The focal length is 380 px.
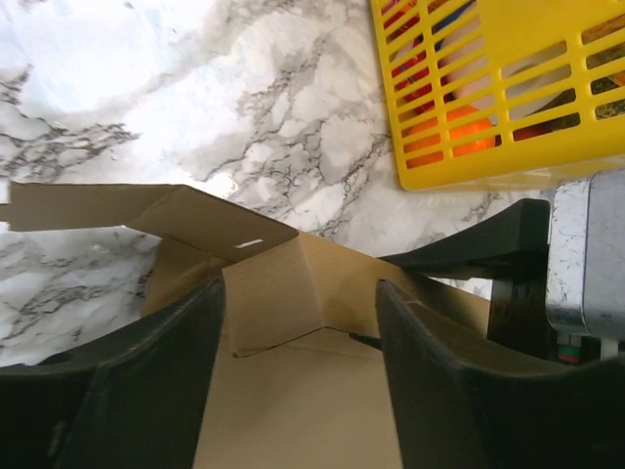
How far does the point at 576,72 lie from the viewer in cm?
22.5

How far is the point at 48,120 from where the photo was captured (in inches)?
7.72

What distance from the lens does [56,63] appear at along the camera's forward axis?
202 millimetres

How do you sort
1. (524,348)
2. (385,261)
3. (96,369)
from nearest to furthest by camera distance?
(96,369), (524,348), (385,261)

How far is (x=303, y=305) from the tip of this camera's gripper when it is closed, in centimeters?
1.1

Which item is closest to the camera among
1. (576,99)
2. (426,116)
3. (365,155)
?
(576,99)

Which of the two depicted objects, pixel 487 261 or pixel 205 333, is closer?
pixel 205 333

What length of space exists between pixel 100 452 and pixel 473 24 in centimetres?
32.8

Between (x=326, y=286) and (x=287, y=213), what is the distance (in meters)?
0.130

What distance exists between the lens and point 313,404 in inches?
10.56

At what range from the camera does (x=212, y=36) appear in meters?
0.262

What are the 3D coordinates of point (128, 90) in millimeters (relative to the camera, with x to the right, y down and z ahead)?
(-110, -87, 223)

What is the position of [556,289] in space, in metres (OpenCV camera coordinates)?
(0.060, 0.012, 0.094)

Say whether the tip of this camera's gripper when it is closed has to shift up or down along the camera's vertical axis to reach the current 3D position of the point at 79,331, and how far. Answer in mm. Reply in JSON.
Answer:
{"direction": "down", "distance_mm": 28}

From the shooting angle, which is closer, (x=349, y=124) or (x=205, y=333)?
(x=205, y=333)

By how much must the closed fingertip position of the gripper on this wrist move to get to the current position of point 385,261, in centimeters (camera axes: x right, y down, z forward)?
(4.4, -0.7, 5.5)

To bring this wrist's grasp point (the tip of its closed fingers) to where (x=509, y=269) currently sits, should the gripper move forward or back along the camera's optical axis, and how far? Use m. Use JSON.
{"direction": "forward", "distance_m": 0.030}

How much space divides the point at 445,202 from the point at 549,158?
168mm

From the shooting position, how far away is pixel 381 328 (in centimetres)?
14.0

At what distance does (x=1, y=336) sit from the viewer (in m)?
0.174

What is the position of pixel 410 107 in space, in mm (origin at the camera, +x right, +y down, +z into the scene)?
(83, -114, 333)

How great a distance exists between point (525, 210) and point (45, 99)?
235 millimetres

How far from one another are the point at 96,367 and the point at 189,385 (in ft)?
0.161

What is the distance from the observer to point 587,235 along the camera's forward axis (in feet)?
0.297

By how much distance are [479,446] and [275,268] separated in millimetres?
118

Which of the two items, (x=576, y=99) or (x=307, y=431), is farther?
(x=307, y=431)

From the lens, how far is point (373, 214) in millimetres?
340
